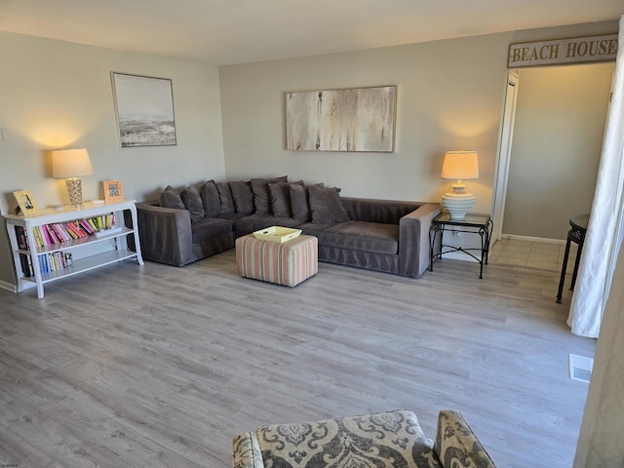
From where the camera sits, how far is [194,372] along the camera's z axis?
267 cm

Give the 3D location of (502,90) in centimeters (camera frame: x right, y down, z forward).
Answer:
(208, -157, 441)

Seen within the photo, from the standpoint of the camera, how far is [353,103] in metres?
5.20

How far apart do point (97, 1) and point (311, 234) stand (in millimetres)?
2983

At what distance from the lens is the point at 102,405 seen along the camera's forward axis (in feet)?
7.72

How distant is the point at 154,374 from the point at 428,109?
13.3ft

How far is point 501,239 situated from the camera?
578 cm

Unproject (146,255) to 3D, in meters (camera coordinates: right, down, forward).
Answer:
(-2.04, 0.27, 4.99)

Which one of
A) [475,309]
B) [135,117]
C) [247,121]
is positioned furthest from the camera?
[247,121]

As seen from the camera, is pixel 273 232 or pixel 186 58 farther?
pixel 186 58

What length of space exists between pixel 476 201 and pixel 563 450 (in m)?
3.18

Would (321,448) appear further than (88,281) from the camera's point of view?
No

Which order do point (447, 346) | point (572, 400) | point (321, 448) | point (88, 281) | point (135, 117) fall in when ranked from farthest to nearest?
point (135, 117) → point (88, 281) → point (447, 346) → point (572, 400) → point (321, 448)

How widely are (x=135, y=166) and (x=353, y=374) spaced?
4069mm

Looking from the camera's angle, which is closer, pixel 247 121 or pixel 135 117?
pixel 135 117

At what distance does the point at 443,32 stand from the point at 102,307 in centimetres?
432

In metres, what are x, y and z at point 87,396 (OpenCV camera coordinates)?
(-1.35, 0.98, 2.43)

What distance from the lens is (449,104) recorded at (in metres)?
4.69

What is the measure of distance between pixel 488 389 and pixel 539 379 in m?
0.37

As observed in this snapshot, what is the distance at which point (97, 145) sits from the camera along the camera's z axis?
4.79 metres

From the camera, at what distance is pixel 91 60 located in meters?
4.60

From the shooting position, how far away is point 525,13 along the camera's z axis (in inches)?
139

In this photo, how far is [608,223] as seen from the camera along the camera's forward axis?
2861 mm
